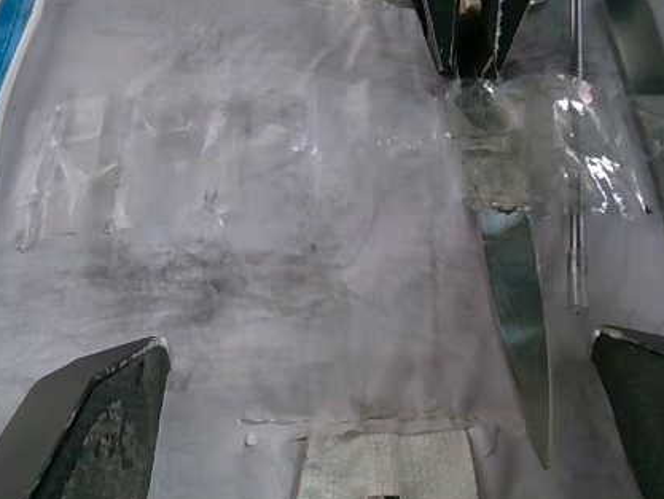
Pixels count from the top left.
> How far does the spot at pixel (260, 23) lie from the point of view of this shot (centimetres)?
16.5 cm or so.
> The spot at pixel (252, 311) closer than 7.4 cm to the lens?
Nope
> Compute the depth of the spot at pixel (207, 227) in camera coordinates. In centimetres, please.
About 11.9 cm from the camera.
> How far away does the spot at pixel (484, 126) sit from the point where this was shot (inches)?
Roughly 5.3 in.
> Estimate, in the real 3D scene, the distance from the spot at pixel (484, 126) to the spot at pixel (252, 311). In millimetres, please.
About 64 mm apart.
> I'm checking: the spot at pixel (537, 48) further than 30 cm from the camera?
Nope
